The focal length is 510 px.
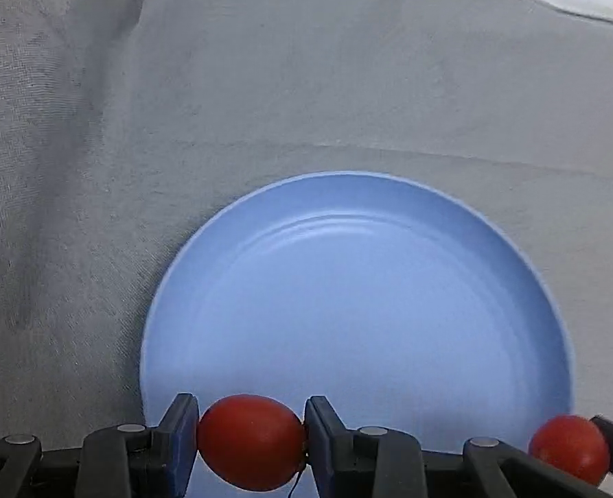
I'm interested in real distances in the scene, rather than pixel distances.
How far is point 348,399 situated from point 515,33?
359 millimetres

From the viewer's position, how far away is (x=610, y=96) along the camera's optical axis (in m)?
0.38

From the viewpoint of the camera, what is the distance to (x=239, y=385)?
21.7cm

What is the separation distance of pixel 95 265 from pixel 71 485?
163 millimetres

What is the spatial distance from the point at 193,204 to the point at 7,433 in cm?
15.2

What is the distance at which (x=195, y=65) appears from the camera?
332 millimetres

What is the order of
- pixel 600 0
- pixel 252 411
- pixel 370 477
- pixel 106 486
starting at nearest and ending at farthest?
pixel 106 486
pixel 370 477
pixel 252 411
pixel 600 0

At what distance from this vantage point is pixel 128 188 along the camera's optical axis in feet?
0.87

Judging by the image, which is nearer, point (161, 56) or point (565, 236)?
point (565, 236)

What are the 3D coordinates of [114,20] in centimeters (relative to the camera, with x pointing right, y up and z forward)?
(-11.9, 15.0, 29.0)

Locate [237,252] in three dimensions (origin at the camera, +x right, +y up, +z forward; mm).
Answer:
(-33, -1, 244)

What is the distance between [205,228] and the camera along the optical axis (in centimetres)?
23.2

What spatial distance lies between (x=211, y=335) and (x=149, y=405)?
1.84 inches

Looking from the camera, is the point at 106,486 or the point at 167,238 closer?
the point at 106,486

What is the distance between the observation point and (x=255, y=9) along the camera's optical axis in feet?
1.24

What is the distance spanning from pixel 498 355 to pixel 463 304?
0.03m

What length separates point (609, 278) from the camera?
11.19 inches

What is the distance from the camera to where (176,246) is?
0.822ft

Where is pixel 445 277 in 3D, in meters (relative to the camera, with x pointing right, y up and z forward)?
(0.072, -0.014, 0.258)

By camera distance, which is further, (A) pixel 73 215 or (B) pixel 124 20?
(B) pixel 124 20

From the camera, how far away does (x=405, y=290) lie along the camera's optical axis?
0.25m

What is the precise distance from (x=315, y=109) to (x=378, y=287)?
13.4 cm

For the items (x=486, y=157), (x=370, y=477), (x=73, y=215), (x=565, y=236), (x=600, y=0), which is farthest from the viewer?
(x=600, y=0)
